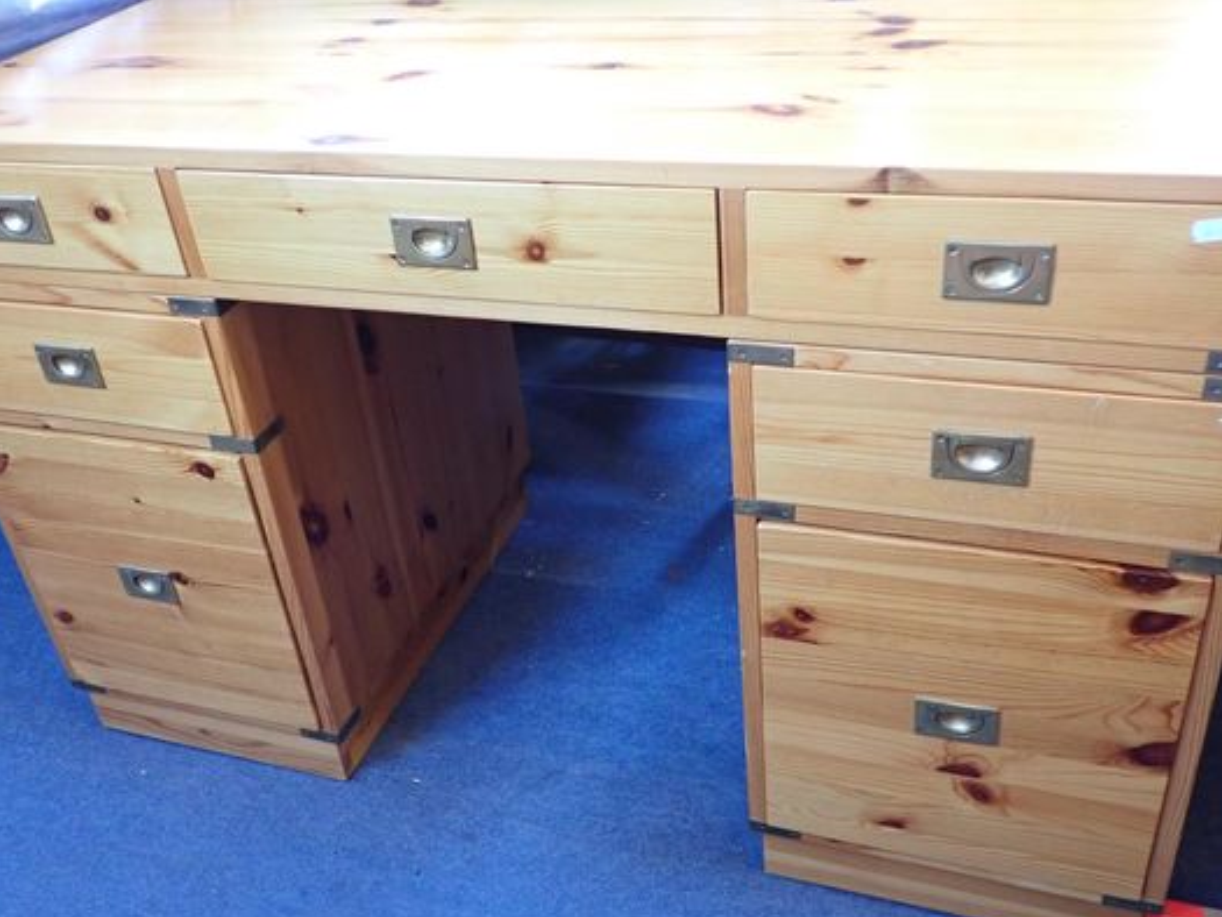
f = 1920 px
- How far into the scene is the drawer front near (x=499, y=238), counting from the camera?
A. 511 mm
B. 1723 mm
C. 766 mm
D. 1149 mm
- B
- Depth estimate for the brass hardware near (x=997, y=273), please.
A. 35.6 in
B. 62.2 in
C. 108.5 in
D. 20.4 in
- B
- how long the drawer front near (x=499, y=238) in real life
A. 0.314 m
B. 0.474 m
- B
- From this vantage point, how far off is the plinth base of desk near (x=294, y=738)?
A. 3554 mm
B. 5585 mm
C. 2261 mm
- C
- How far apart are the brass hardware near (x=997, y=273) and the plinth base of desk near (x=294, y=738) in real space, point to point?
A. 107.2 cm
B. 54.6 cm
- A
